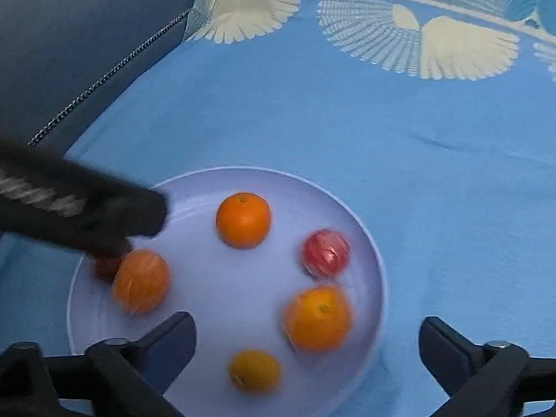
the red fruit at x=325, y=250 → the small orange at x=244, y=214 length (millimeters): 59
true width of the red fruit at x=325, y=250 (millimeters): 30
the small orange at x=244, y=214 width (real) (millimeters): 38
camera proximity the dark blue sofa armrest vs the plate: plate
